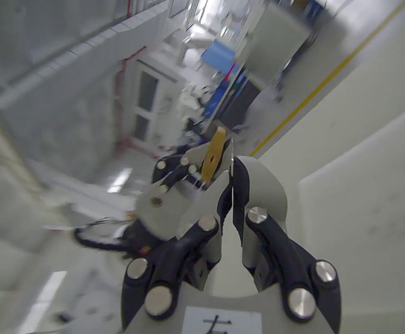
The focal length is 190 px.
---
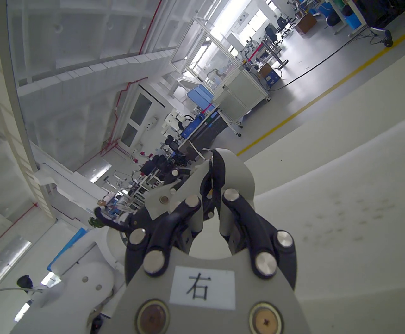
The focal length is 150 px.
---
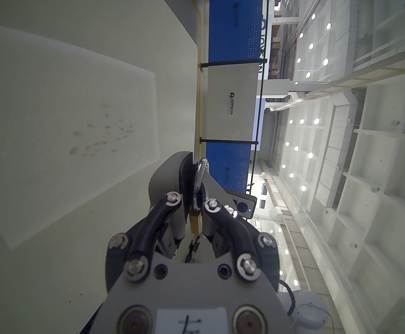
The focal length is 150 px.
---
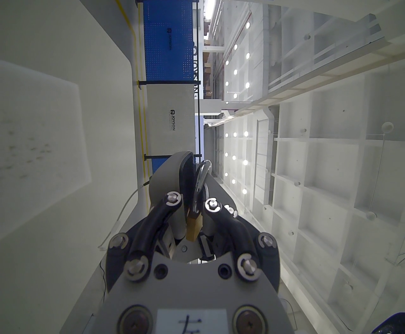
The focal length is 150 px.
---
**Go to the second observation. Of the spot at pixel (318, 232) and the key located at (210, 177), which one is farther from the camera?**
The spot at pixel (318, 232)

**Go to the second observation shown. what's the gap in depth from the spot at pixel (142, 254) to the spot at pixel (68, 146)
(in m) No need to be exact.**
3.9 metres

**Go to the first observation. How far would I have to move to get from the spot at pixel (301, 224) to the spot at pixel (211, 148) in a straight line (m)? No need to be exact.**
0.2 metres

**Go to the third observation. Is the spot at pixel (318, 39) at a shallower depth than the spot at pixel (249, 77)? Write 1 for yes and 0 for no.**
0

